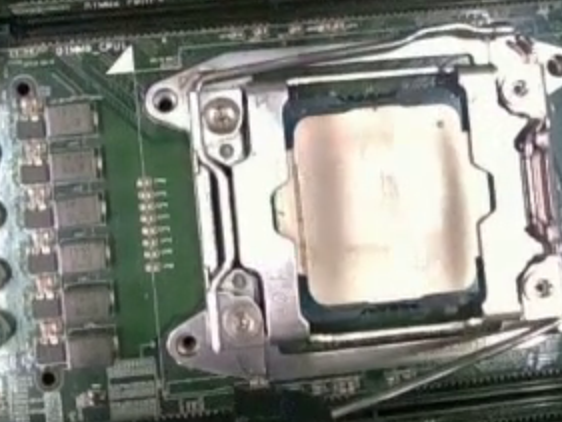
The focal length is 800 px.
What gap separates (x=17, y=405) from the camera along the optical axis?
0.601 ft

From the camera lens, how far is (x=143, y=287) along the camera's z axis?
18.5 centimetres

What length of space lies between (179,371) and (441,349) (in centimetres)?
6.1

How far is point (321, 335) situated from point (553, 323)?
0.183 ft

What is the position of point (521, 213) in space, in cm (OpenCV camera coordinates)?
(5.5, 0.0, 18.8)

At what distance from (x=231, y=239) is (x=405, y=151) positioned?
44mm

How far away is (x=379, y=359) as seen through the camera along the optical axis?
0.630ft

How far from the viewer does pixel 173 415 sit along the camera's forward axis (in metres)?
0.188

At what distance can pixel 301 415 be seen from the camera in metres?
0.153

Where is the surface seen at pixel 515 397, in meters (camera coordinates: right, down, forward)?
(0.054, 0.043, 0.194)

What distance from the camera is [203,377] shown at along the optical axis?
0.187 metres

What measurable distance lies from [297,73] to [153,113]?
0.114ft

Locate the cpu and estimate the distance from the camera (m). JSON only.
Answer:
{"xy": [379, 213], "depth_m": 0.183}

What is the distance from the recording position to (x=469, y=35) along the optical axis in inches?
7.43

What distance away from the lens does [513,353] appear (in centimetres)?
19.5
